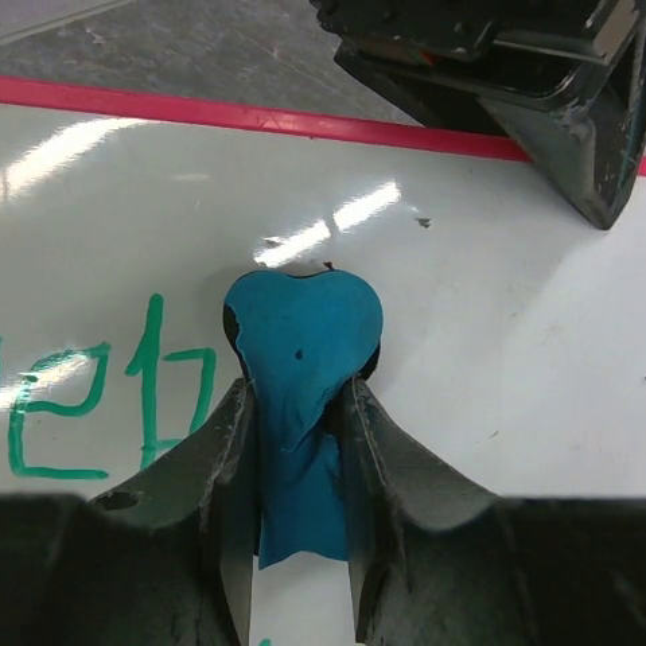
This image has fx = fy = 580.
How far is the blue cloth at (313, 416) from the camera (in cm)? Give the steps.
Actual size ≈ 6.4 cm
Opposite edges: (300, 279), (328, 557)
Apparent size = √((328 − 300)² + (557 − 279)²) = 279 px
Depth = focal length × actual size ÷ apparent size = 580 × 6.4 ÷ 279 = 13.3 cm
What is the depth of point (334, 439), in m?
0.131
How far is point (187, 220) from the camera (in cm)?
14.6
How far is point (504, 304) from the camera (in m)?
0.167
